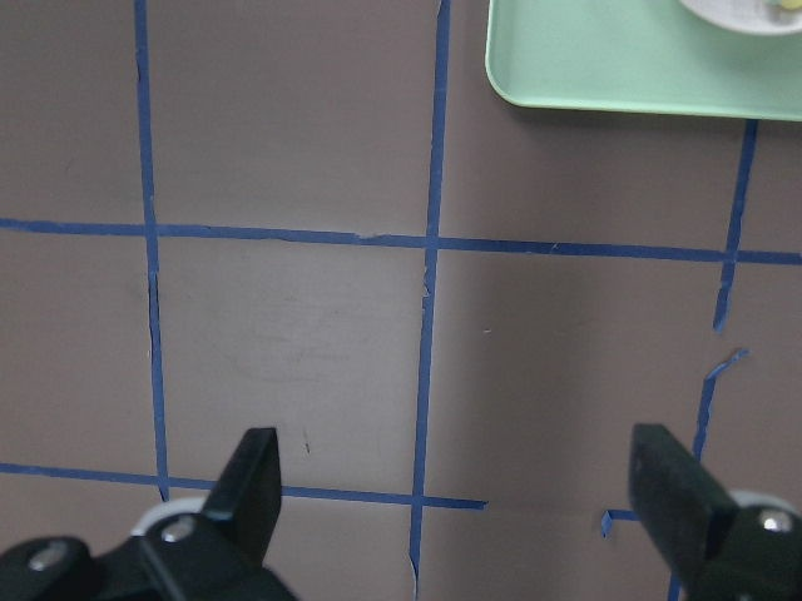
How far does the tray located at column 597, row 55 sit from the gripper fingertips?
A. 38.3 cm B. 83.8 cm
A
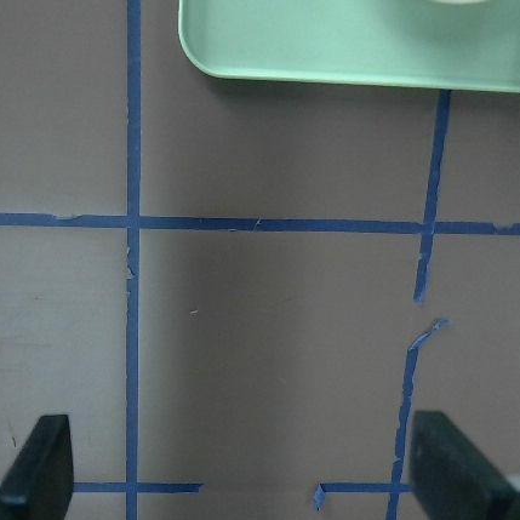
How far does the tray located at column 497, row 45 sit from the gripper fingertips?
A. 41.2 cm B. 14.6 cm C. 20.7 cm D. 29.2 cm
A
